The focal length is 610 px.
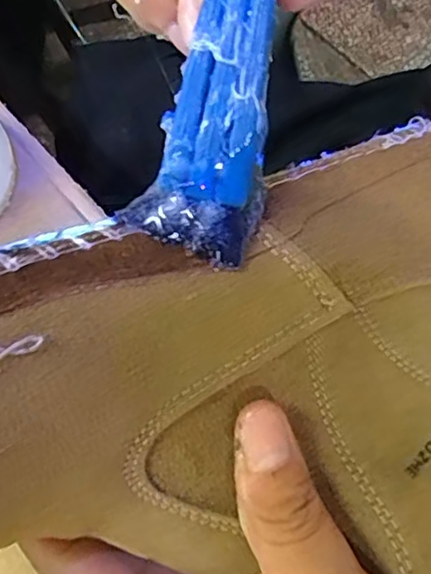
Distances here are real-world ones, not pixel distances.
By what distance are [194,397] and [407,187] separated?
91 mm

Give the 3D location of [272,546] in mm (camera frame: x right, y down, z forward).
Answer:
(14, 63, 157)

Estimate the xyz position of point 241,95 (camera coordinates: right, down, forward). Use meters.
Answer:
(0.006, -0.046, 0.144)

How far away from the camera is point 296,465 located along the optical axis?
161 mm

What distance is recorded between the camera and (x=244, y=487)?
160 mm

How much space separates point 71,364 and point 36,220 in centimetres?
23.6

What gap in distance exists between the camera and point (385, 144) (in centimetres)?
19.2

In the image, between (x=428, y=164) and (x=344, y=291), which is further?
(x=428, y=164)

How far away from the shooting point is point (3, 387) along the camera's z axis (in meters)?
0.12

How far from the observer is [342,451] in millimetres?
178

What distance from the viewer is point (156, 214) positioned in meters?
0.15

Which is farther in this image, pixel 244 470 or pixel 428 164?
pixel 428 164

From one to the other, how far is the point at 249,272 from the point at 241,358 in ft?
0.07

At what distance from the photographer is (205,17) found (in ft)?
0.46

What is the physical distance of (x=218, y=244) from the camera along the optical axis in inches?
5.95

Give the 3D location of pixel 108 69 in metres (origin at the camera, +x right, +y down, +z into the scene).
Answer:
(-0.097, -0.196, 0.534)

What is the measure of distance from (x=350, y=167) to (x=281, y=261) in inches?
1.71

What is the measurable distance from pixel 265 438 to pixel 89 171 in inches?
17.03

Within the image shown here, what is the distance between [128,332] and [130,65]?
44.2 cm

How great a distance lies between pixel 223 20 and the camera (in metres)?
0.14
